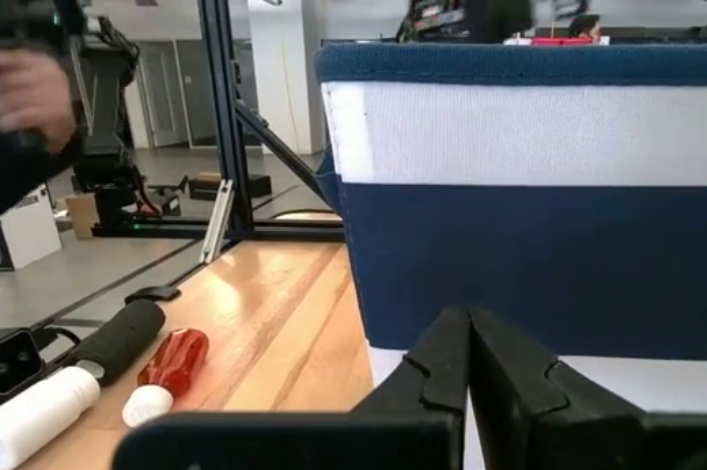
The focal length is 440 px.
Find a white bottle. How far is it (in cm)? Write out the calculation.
Location: (25, 423)
Edge pixels: (20, 392), (50, 439)
Apparent size = sqrt((50 - 20)^2 + (439 - 392)^2) = 56 px
Physical size: about 4.1 cm
Distance = focal length * physical size / apparent size = 440 * 4.1 / 56 = 32.2 cm
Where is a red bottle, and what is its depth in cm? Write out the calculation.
Location: (166, 378)
Edge pixels: (147, 365), (184, 392)
Apparent size = sqrt((184 - 147)^2 + (392 - 365)^2) = 46 px
Physical size: about 3.9 cm
Distance = focal length * physical size / apparent size = 440 * 3.9 / 46 = 37.3 cm
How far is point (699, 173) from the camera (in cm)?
12.3
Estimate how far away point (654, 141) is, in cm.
12.0
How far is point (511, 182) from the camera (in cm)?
12.7
